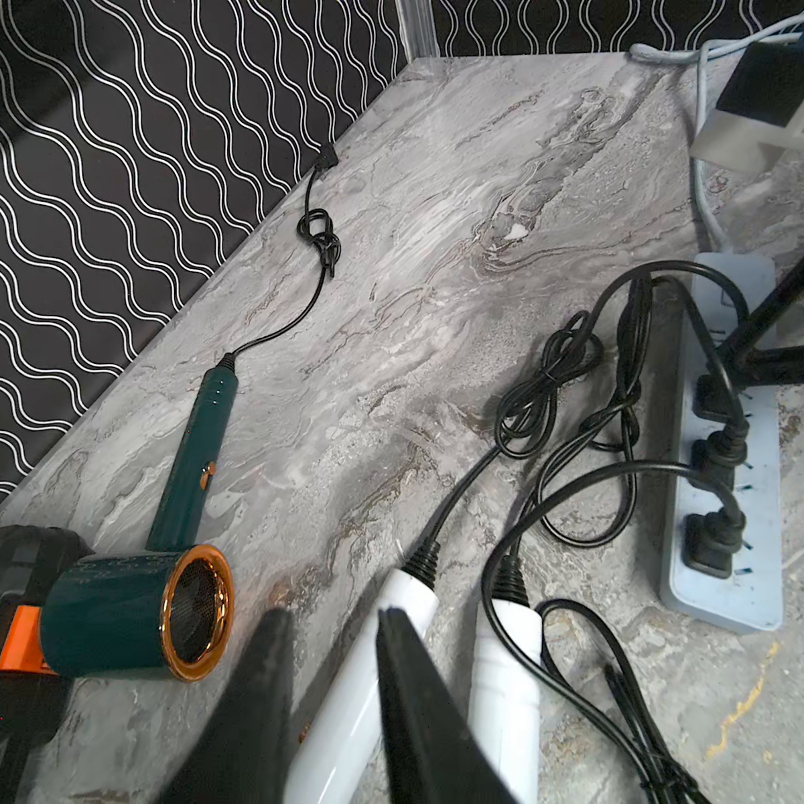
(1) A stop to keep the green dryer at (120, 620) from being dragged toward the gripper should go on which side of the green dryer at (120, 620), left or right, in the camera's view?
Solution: right
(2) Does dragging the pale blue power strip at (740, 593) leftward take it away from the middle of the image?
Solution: no
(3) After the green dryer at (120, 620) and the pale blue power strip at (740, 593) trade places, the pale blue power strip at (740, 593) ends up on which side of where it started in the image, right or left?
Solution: left
